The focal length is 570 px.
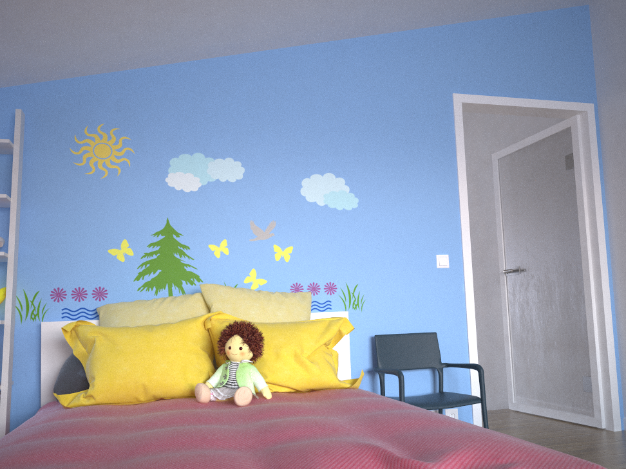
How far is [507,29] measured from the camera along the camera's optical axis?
148 inches

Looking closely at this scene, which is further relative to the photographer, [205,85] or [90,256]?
[205,85]

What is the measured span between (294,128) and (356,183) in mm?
473

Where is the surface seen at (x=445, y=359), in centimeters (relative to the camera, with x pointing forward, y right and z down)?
(330, 78, 73)

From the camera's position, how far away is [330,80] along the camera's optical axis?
11.1 feet

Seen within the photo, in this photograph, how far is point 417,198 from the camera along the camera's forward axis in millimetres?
3410

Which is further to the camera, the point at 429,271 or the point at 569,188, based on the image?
the point at 569,188

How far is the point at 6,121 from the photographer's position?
2895mm

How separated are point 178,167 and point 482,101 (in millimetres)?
1915

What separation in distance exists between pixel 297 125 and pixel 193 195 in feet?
2.36

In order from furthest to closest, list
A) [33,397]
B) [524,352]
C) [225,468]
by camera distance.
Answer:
[524,352] → [33,397] → [225,468]

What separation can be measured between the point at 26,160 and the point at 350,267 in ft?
5.82

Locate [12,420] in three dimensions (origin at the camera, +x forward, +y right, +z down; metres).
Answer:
(2.69, -1.44, 0.89)

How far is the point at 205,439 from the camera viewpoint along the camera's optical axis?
1.44 metres

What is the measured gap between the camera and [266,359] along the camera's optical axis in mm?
2317

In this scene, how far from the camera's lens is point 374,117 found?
3420 millimetres

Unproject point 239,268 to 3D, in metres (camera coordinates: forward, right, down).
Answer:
(3.07, -0.40, 0.18)

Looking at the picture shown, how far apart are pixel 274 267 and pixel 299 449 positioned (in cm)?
188

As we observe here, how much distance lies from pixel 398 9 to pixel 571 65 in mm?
1381

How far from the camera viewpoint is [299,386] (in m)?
2.32

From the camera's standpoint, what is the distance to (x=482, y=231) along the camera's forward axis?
17.0 feet

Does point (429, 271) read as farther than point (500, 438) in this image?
Yes

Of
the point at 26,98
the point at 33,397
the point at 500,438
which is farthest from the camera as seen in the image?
the point at 26,98
